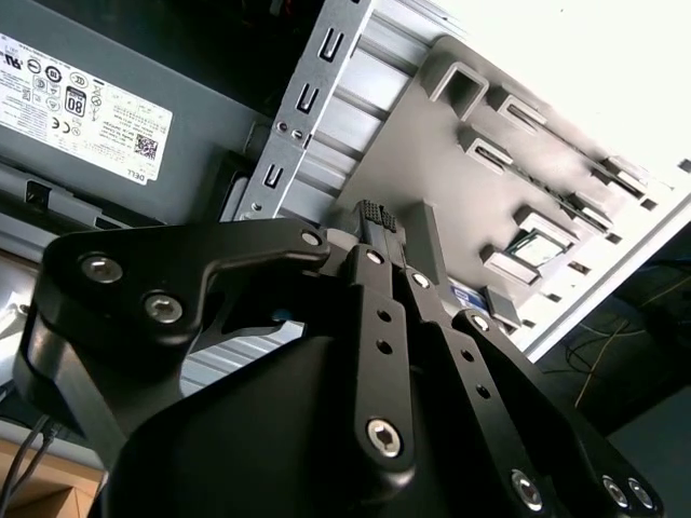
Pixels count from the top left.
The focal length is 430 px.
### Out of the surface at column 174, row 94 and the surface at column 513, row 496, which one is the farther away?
surface at column 174, row 94

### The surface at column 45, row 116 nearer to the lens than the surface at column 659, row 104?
yes

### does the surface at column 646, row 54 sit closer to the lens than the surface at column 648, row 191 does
yes

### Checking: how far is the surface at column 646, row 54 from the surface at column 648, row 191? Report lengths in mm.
115

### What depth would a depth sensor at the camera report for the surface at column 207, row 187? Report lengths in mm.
210

